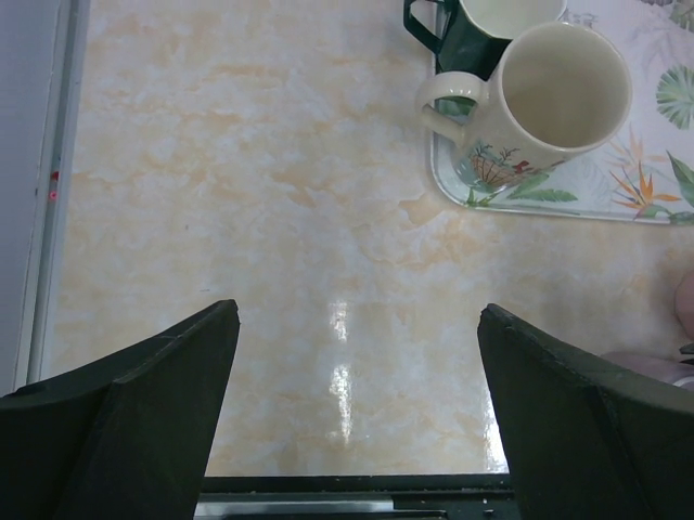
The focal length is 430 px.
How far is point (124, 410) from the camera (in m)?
0.079
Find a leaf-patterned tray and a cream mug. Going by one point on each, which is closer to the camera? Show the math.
Leaf-patterned tray: at (637, 178), depth: about 42.7 cm
Cream mug: at (555, 100), depth: about 33.9 cm
Compare the depths: 33.9 < 42.7
Closer to the camera: cream mug
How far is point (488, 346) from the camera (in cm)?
13.6
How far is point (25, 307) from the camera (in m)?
0.381
